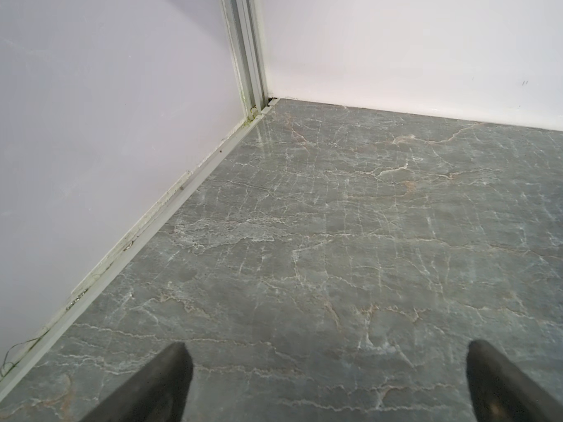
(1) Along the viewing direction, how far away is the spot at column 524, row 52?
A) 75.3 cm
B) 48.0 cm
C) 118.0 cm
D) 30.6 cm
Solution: D
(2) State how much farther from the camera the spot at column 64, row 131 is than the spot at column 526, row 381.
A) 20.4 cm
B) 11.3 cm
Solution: A
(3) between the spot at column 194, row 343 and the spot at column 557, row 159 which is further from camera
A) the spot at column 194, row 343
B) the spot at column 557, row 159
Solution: B
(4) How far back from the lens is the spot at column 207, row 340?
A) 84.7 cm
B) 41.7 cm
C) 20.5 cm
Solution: C
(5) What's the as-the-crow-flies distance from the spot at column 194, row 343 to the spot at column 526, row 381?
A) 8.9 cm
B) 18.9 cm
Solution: B
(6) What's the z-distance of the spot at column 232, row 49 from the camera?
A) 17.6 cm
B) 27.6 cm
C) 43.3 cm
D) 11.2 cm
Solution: C
